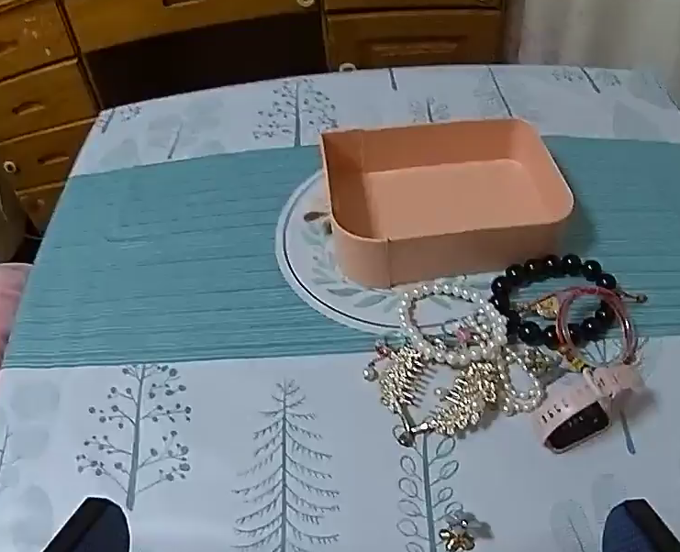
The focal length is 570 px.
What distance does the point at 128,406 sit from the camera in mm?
360

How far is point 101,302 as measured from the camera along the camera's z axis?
42.4cm

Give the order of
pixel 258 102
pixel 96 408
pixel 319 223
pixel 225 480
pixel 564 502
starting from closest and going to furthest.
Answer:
pixel 564 502 → pixel 225 480 → pixel 96 408 → pixel 319 223 → pixel 258 102

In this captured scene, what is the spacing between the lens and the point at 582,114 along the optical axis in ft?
1.732

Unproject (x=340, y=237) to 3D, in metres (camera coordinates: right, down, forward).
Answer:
(0.001, -0.026, 0.380)

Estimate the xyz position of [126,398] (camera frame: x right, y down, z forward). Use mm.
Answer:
(-148, 81, 364)

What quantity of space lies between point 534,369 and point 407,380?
83 mm

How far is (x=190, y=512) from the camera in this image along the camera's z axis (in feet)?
1.013

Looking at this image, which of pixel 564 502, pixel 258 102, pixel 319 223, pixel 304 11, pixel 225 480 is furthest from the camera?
pixel 304 11

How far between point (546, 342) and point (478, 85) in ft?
1.084

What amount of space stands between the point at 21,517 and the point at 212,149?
37.2 cm

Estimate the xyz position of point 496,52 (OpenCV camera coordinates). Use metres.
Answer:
(0.302, -0.450, 1.034)

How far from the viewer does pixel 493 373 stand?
33.8cm

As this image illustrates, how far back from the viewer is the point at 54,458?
338 millimetres

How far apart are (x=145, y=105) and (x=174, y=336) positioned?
0.344 m

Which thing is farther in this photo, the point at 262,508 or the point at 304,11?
the point at 304,11

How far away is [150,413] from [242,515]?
0.325ft

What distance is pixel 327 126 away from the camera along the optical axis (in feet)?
1.763

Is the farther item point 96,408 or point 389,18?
point 389,18

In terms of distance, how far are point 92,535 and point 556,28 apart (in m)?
0.895

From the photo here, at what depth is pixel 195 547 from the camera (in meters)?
0.293

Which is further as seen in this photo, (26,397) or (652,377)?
(26,397)

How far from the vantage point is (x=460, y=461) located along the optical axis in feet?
1.029
